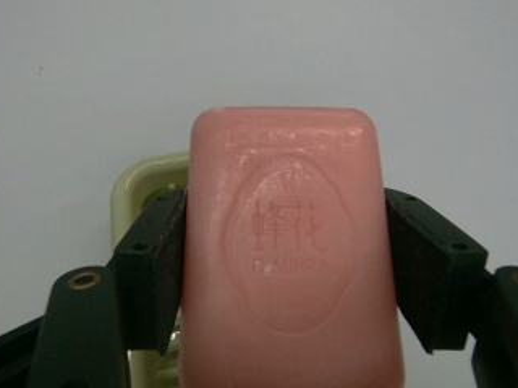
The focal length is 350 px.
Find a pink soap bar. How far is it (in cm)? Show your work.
Position in the image: (290, 304)
Edges: (186, 248), (387, 248)
Apparent size = 387 - 186 = 201 px
Physical size ≈ 4.7 cm
Distance from the camera = focal length · physical size / apparent size = 350 · 4.7 / 201 = 8.2 cm
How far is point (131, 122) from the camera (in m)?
0.201
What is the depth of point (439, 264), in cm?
6.9
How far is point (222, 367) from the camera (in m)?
0.073
